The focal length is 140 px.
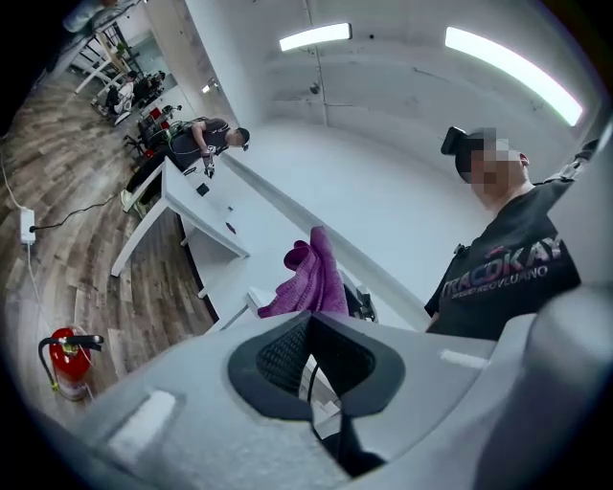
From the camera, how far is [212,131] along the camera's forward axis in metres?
1.150

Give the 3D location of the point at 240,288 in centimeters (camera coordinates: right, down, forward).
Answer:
(-64.6, 45.8, 128.0)

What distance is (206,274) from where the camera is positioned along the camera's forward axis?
1421 millimetres

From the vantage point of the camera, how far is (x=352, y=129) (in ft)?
6.168

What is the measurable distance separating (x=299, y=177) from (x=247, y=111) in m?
2.532

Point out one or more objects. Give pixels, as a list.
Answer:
- cloth (311,279)

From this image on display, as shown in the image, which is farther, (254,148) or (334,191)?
(254,148)

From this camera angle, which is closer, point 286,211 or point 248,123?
point 286,211

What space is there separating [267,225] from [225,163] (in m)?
2.025

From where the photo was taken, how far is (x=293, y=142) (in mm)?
2040

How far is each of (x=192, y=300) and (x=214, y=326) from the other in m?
0.778

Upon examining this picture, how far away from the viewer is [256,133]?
252.3 centimetres

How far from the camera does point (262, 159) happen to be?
1.967m

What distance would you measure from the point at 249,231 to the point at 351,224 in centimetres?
109.6

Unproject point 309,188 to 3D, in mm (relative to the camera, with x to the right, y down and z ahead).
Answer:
(17, -575, 1517)

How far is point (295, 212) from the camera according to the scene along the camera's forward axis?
156.1 cm

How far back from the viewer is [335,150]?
175.9 centimetres

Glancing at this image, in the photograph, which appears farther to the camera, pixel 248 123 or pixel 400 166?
pixel 248 123
